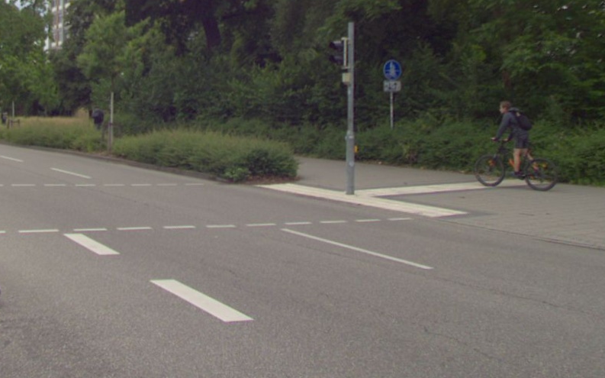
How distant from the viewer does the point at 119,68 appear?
1043 inches

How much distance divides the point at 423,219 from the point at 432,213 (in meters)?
0.77

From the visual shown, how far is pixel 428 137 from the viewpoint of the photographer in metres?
22.8

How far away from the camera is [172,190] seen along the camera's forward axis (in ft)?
53.2

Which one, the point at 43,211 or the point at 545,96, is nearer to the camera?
the point at 43,211

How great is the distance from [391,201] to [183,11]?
2607 centimetres

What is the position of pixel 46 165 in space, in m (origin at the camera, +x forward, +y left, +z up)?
(22.36, 7.71, 0.61)

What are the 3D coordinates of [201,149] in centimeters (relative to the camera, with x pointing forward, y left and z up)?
(2014, 265, 97)

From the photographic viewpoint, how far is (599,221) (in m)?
13.7

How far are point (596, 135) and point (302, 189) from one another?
6.86 m

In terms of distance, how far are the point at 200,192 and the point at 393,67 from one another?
10.2 meters

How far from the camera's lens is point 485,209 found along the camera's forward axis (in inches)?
576

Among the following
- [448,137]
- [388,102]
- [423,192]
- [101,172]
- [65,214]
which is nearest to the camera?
[65,214]

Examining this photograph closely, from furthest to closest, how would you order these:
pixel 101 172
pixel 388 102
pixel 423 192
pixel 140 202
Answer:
pixel 388 102
pixel 101 172
pixel 423 192
pixel 140 202

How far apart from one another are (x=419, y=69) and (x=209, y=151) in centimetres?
795

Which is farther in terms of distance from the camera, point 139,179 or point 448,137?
point 448,137

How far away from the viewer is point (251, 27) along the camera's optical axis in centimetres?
4500

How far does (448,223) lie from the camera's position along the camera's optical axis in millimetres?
12964

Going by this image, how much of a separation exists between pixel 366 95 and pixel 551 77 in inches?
298

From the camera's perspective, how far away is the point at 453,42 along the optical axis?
95.4 ft

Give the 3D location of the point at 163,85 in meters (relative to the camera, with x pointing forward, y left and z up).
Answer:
(36.00, 6.57, 4.71)

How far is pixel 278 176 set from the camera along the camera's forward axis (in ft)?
62.7

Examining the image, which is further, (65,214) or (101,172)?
(101,172)
